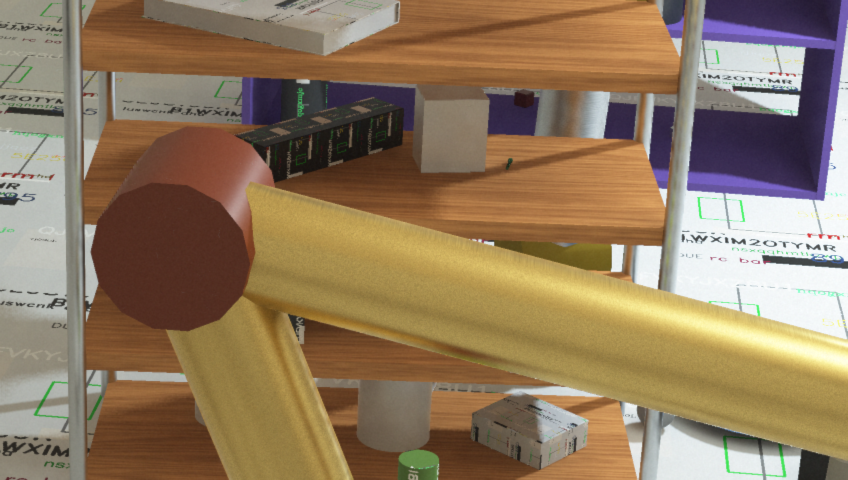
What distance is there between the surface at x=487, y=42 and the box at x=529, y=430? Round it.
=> Around 40 centimetres
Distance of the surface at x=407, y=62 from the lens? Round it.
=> Around 179 centimetres
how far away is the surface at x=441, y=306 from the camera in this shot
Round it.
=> Around 130 centimetres
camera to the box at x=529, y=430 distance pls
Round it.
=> Around 202 centimetres
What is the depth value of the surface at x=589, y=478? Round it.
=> Around 200 centimetres
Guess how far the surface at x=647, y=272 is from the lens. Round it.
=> Around 252 centimetres
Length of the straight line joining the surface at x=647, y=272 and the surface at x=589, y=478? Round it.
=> Around 57 centimetres
